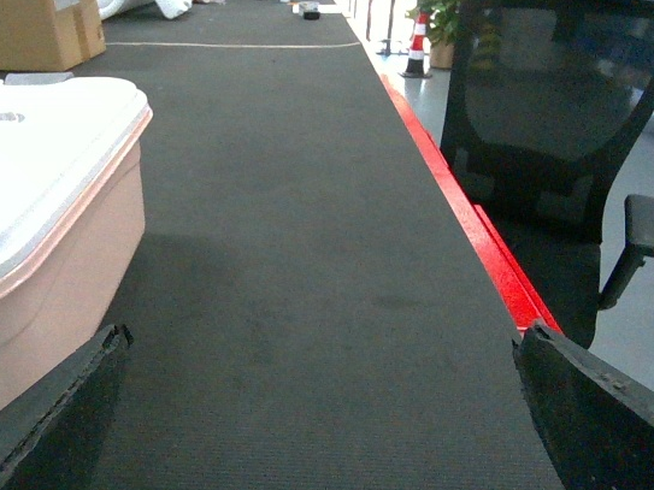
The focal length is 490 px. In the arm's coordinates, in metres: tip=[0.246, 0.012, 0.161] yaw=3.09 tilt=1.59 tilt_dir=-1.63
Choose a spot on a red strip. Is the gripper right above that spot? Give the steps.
Red strip: pixel (526, 308)
Going straight down, the gripper lands: below the image
Gap right in the image ≈ 0.215 m
Gap up in the image ≈ 0.270 m
Image right, in the arm's axes = (cos(yaw), sin(yaw)) = (cos(3.09), sin(3.09)) = (-0.999, 0.052)
Image up, in the arm's axes = (-sin(yaw), cos(yaw)) = (-0.052, -0.999)
Move = gap right × image right + gap up × image up = 0.215 × (-0.999, 0.052) + 0.270 × (-0.052, -0.999) = (-0.229, -0.259) m
Target = tip + move = (0.246, 0.012) + (-0.229, -0.259) = (0.017, -0.247) m
Distance to move = √((-0.229)² + (-0.259)²) = 0.346 m
Lined up (within 0.02 m)? 0.346 ≥ 0.02, so no
